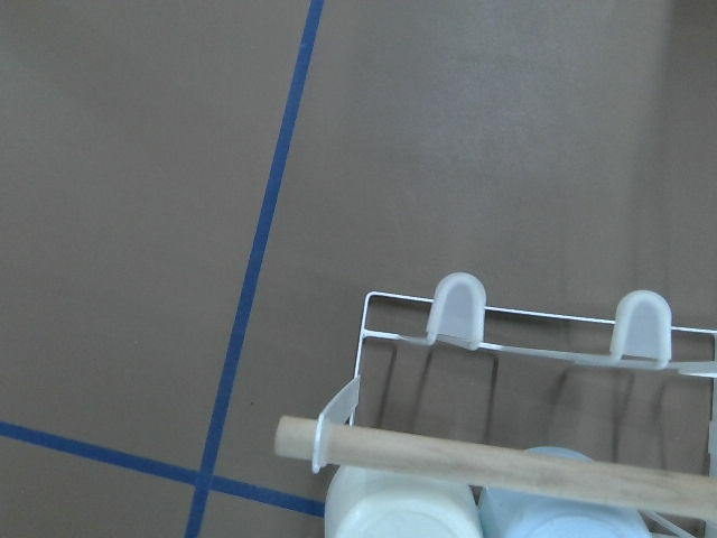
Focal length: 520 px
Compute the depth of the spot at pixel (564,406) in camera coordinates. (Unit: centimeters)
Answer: I'd estimate 33.4 cm.
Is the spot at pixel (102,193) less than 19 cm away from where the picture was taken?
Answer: no
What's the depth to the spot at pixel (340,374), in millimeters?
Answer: Maybe 350 mm.
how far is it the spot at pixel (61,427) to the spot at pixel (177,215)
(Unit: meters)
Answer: Roughly 0.170 m.
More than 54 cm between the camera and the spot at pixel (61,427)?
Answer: no
